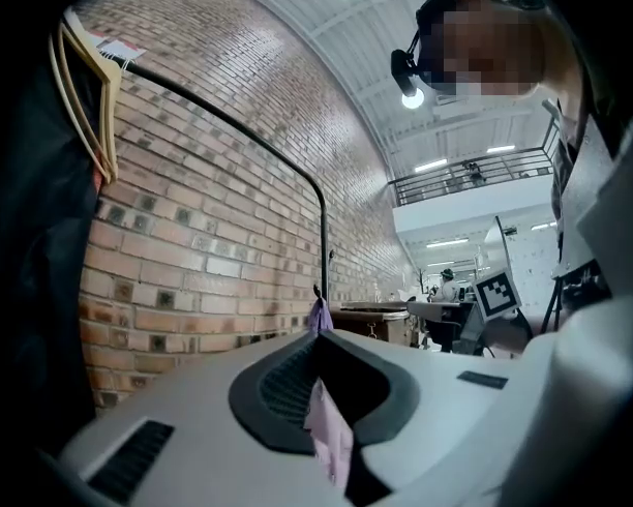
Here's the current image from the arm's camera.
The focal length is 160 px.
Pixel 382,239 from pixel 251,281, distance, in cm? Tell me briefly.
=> Approximately 204.0 cm.
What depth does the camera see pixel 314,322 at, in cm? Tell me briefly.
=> I'd estimate 46.1 cm.
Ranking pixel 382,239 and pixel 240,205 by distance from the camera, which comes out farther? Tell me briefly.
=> Pixel 382,239, I'd say.
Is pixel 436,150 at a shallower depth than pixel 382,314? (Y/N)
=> N
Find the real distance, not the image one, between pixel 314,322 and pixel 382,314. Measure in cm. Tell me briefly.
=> It comes to 25.8 cm.
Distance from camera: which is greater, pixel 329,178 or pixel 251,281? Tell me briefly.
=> Pixel 329,178 is deeper.
